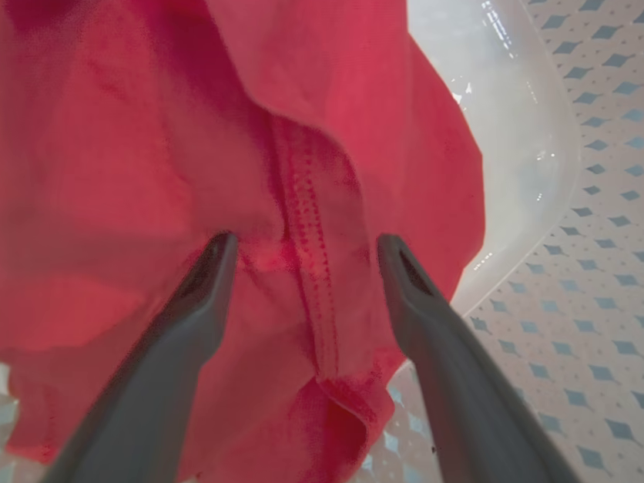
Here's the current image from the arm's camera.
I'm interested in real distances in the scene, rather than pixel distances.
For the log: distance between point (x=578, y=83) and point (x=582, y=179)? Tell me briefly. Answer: Approximately 4.3 centimeters.
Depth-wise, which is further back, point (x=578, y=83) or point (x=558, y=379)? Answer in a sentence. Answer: Point (x=578, y=83) is the more distant one.
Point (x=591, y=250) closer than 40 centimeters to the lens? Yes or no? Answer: yes
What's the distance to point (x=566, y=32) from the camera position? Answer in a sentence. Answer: The depth is 14.8 centimeters.
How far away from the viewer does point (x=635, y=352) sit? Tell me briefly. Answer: Maybe 12.2 centimeters.
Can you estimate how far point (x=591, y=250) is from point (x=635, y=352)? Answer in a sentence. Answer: They're about 4.7 centimeters apart.
